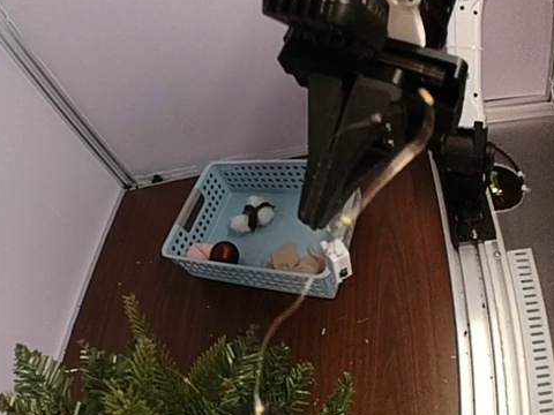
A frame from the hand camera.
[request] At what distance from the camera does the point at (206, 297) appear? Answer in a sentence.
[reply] I'd say 24.9 in.
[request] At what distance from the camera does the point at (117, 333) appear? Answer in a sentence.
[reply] I'd say 25.5 in.
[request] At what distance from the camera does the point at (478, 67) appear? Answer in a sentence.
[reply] I'd say 17.0 in.
